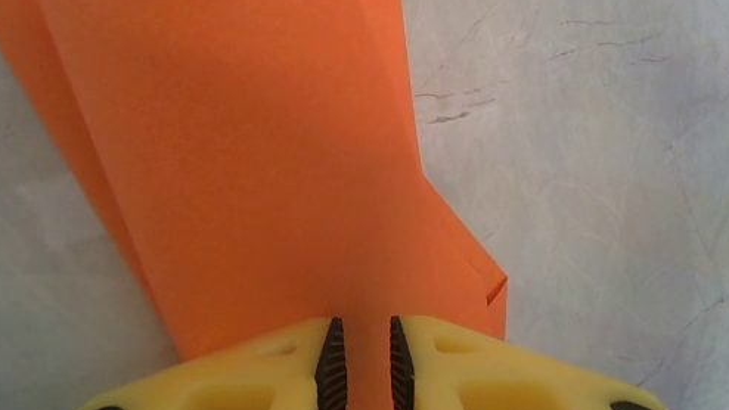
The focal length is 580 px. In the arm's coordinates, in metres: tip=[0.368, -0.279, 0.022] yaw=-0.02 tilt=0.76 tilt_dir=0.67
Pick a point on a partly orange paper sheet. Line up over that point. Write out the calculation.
Partly orange paper sheet: at (201, 58)
Going straight down, the gripper lands at: (359, 342)
Error right in the image ~ -0.027 m
Error up in the image ~ 0.044 m
Image right, in the arm's axes = (cos(yaw), sin(yaw)) = (cos(-0.02), sin(-0.02)) = (1.000, -0.020)
Image up, in the arm's axes = (-sin(yaw), cos(yaw)) = (0.020, 1.000)
Move = error right * image right + error up * image up = -0.027 * (1.000, -0.020) + 0.044 * (0.020, 1.000) = (-0.026, 0.045) m
New position = tip + move = (0.368, -0.279) + (-0.026, 0.045) = (0.342, -0.234) m
Length of the move = sqrt((-0.026)**2 + 0.045**2) = 0.052 m
Lined up before moving (within 0.02 m)? 0.052 >= 0.02, so no
